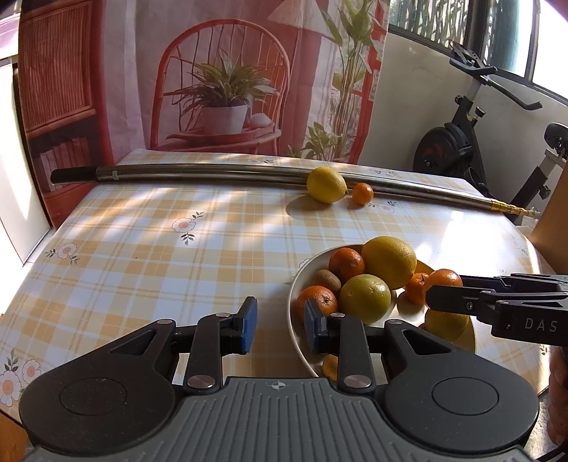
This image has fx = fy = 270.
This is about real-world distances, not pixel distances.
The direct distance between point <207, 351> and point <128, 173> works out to 43.4 cm.
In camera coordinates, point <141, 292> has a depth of 24.1 cm.
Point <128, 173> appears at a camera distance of 40.4 cm.
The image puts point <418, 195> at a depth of 46.7 cm.
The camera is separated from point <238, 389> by 5.8 cm.
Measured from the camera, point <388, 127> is 141.1 cm away.
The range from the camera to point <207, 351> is 7.6 cm.
